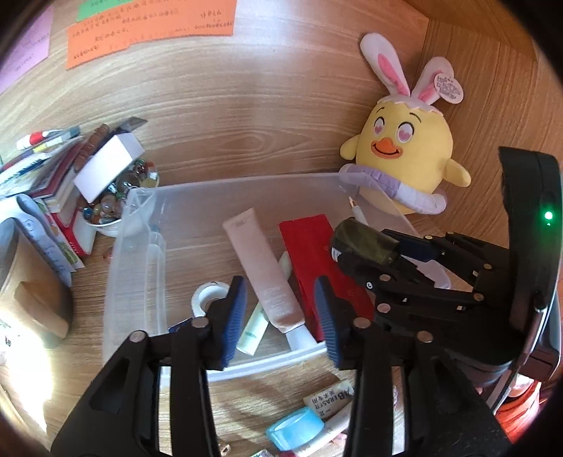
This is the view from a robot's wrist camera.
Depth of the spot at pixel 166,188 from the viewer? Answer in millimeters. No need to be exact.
174 millimeters
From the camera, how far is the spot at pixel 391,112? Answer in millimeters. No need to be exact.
234 millimeters
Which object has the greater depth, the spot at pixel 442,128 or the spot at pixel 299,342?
The spot at pixel 442,128
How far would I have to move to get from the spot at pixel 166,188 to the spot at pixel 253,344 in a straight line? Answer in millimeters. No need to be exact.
153 millimeters
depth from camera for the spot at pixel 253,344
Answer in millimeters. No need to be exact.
151 millimeters
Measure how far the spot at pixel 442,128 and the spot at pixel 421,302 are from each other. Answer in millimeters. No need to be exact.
249 millimeters
